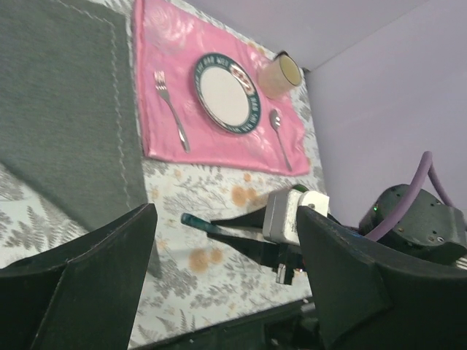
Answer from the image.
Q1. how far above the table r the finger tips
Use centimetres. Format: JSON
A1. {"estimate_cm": 32.4}

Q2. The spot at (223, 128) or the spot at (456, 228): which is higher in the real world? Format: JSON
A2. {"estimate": "spot at (456, 228)"}

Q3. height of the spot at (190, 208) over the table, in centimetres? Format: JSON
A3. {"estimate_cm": 0.0}

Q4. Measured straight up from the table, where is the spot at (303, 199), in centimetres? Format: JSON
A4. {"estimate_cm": 31.3}

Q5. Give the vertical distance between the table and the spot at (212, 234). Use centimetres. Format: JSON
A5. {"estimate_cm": 15.5}

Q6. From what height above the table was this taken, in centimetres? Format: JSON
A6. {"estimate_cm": 43.6}

